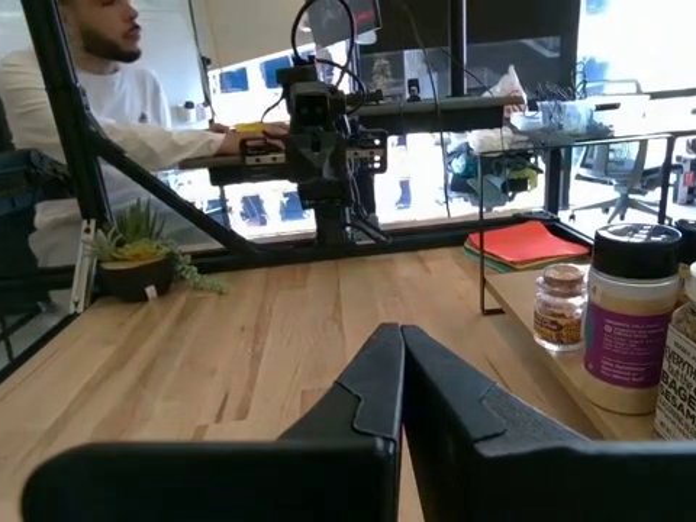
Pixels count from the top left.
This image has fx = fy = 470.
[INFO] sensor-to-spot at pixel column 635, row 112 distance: 225 centimetres
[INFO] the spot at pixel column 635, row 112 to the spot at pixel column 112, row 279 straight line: 247 centimetres
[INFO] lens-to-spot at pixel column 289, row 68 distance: 62 centimetres
